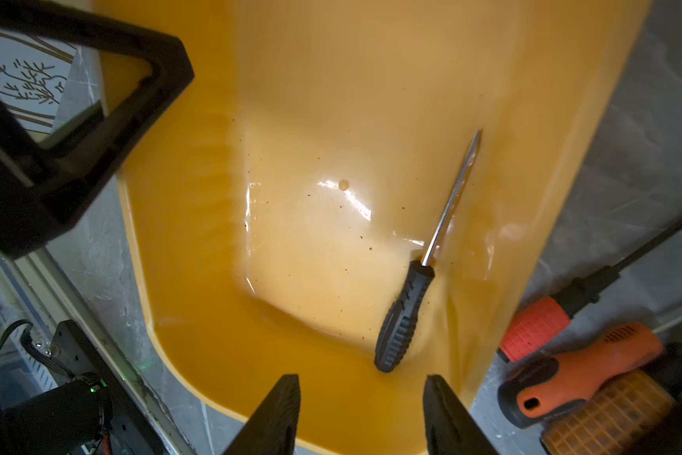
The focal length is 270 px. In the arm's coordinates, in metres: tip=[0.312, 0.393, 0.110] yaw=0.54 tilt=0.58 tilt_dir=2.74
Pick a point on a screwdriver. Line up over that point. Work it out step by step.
Screwdriver: at (403, 320)
Spot straight below the gripper: (396, 326)
Offset right in the picture ≈ 0.005 m
Offset up in the picture ≈ 0.004 m
Picture right, in the arm's axes = (cos(yaw), sin(yaw)) = (cos(0.54), sin(0.54)) = (0.858, 0.514)
Picture up, in the arm's axes = (-sin(yaw), cos(yaw)) = (-0.514, 0.858)
Move = offset right × picture right + offset up × picture up = 0.005 × (0.858, 0.514) + 0.004 × (-0.514, 0.858) = (0.002, 0.006) m
New position = tip + move = (0.312, 0.393) + (0.002, 0.006) = (0.314, 0.399) m
Length of the move = √(0.002² + 0.006²) = 0.006 m
Lined up already (within 0.02 m)? 0.006 < 0.02, so yes
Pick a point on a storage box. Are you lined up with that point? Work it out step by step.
Storage box: at (338, 103)
Spot straight below the gripper: (396, 326)
Offset right in the picture ≈ -0.031 m
Offset up in the picture ≈ 0.122 m
Picture right, in the arm's axes = (cos(yaw), sin(yaw)) = (cos(0.54), sin(0.54)) = (0.858, 0.514)
Picture up, in the arm's axes = (-sin(yaw), cos(yaw)) = (-0.514, 0.858)
Move = offset right × picture right + offset up × picture up = -0.031 × (0.858, 0.514) + 0.122 × (-0.514, 0.858) = (-0.089, 0.089) m
New position = tip + move = (0.312, 0.393) + (-0.089, 0.089) = (0.223, 0.482) m
Length of the move = √((-0.089)² + 0.089²) = 0.126 m
Lined up (within 0.02 m)? 0.126 ≥ 0.02, so no
